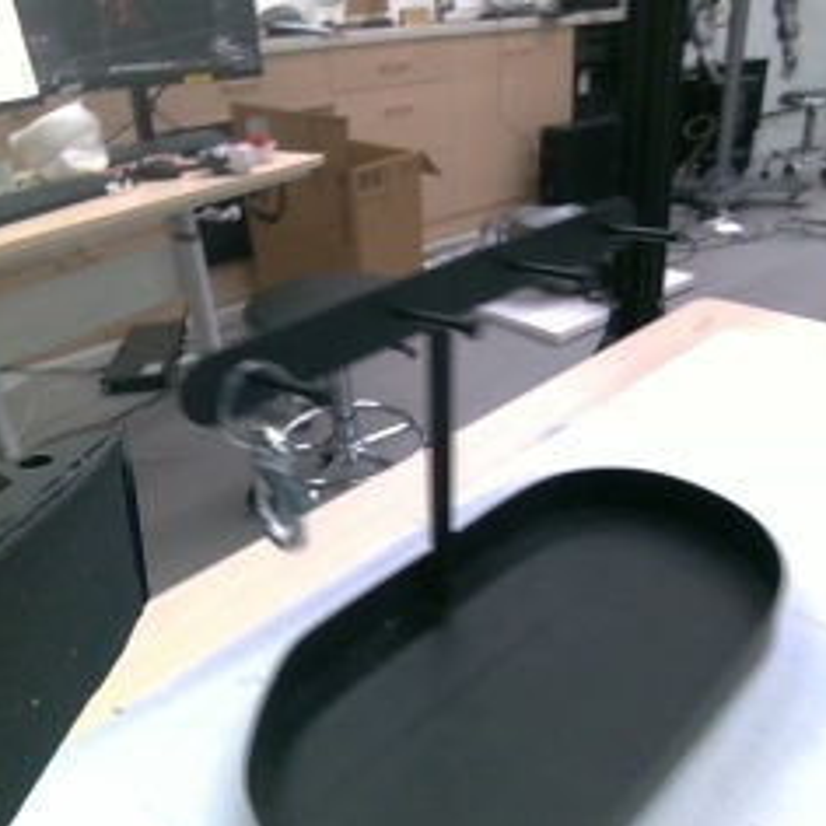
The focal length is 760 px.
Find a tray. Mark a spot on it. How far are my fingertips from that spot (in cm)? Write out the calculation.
Where the fingertips would meet: at (496, 463), depth ~ 11.2 cm
Tray: at (526, 698), depth ~ 34.5 cm
Ahead = object depth - fingertip depth = 34.5 - 11.2 = 23.3 cm
Right of the fingertips ~ 3.6 cm
Down from the fingertips ~ 12.1 cm
Distance = sqrt(ahead**2 + right**2 + down**2) = sqrt(23.3**2 + 3.6**2 + 12.1**2) = 26.5 cm
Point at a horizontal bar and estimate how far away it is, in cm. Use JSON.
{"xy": [421, 306], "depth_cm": 29.3}
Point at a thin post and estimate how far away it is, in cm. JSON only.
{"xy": [439, 474], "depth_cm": 35.6}
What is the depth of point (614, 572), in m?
0.417
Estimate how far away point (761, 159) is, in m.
4.211
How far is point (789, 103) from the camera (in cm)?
394.5
